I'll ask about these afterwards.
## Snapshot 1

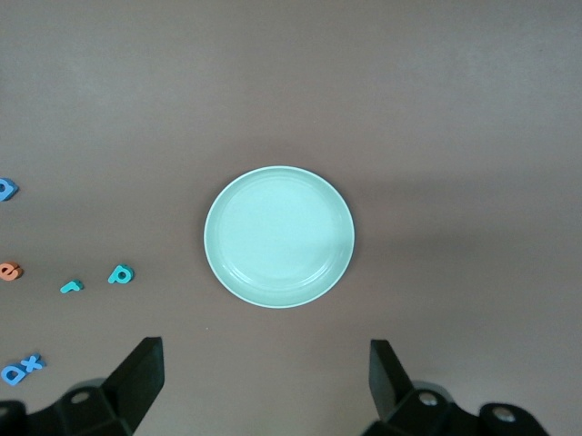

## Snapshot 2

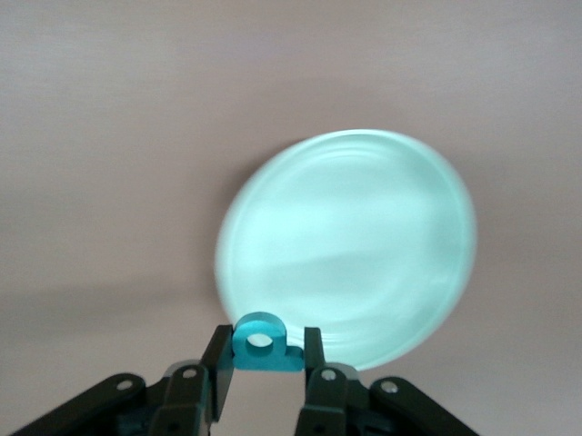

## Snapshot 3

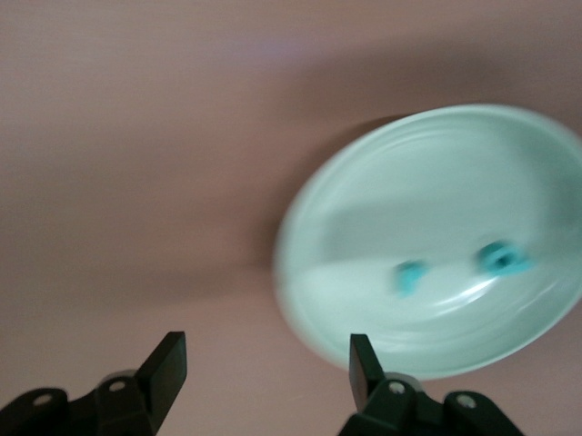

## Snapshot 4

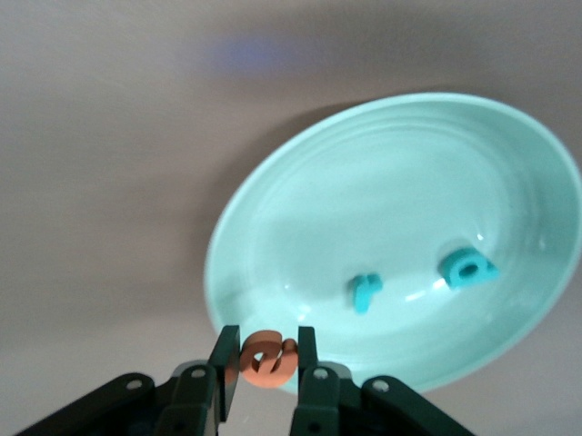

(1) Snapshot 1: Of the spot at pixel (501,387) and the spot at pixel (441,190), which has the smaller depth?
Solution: the spot at pixel (441,190)
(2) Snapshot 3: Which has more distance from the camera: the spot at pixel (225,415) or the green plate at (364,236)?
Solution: the spot at pixel (225,415)
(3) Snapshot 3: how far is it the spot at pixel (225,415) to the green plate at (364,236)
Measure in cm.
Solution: 22.9 centimetres
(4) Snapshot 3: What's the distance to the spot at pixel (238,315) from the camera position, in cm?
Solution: 27.5 centimetres
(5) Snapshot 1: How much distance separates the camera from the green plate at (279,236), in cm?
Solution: 49.1 centimetres
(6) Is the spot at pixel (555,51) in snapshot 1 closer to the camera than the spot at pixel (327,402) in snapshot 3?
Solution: no
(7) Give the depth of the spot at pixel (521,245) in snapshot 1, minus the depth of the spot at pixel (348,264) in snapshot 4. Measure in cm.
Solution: 31.0 centimetres
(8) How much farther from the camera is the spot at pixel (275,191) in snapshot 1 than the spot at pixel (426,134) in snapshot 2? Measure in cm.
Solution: 19.4 centimetres
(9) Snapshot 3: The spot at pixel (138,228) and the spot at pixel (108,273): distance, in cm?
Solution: 4.9 centimetres
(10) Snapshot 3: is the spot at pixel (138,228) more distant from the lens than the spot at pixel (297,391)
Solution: no
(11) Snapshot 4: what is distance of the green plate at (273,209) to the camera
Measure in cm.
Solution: 18.1 centimetres
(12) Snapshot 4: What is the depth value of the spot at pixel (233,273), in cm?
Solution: 19.1 centimetres
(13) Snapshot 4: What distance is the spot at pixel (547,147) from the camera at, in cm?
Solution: 15.9 centimetres
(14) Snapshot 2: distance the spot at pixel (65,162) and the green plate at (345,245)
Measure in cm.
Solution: 21.3 centimetres
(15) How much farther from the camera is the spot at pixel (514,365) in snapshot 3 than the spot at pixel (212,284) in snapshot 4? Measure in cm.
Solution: 11.7 centimetres
